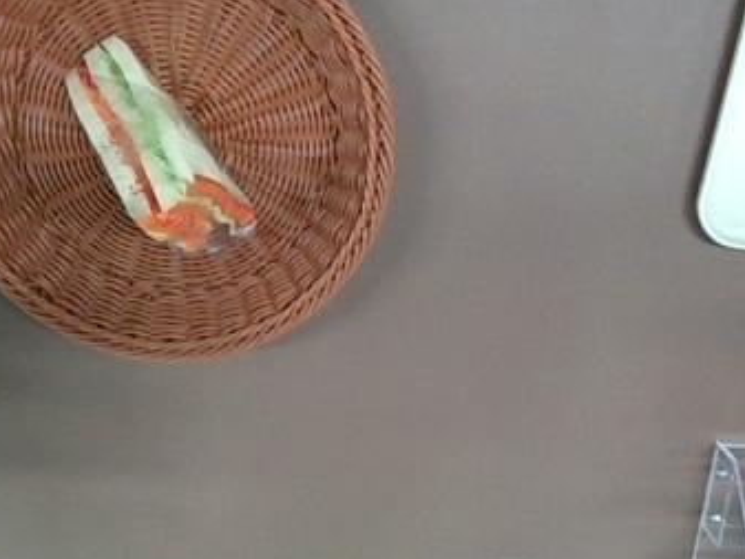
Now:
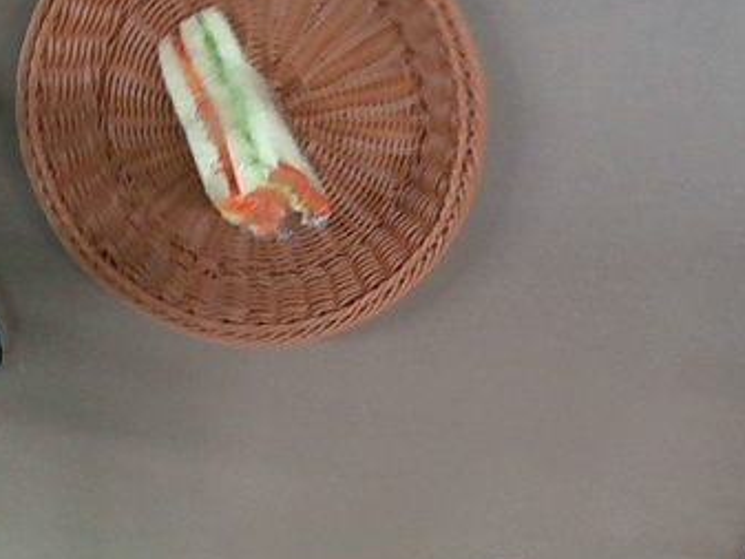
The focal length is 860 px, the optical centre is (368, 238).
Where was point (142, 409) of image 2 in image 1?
[99, 440]
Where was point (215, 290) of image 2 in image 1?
[154, 312]
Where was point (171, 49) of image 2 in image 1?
[78, 81]
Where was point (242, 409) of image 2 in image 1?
[198, 426]
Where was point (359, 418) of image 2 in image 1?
[314, 418]
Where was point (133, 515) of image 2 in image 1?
[105, 547]
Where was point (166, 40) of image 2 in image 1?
[73, 73]
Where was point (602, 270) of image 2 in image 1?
[527, 242]
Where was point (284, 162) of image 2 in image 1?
[201, 175]
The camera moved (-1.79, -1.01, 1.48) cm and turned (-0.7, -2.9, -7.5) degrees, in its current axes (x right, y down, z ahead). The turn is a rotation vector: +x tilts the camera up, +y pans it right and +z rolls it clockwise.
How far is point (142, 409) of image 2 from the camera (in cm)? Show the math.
Same point in image 1: (99, 440)
Lens distortion: small
Without the rotation = (99, 440) rotated by (0.7, 2.9, 7.5) degrees = (124, 393)
Shift in x = 124 - 142 = -18 px
Pixels from centre = 124 - 368 = -244 px
Depth = (focal length × move right - pixels from centre × move ahead) / shift = (860 × (-1.79) - (-244) × 1.48) / (-18) = (-1539.4 - (-361.12)) / (-18) = -1178.28 / (-18) = 65.5 cm
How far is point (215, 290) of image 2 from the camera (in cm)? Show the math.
Same point in image 1: (154, 312)
Lens distortion: small
Without the rotation = (154, 312) rotated by (0.7, 2.9, 7.5) degrees = (193, 275)
Shift in x = 193 - 215 = -22 px
Pixels from centre = 193 - 368 = -175 px
Depth = (focal length × move right - pixels from centre × move ahead) / shift = (860 × (-1.79) - (-175) × 1.48) / (-22) = (-1539.4 - (-259)) / (-22) = -1280.4 / (-22) = 58.2 cm
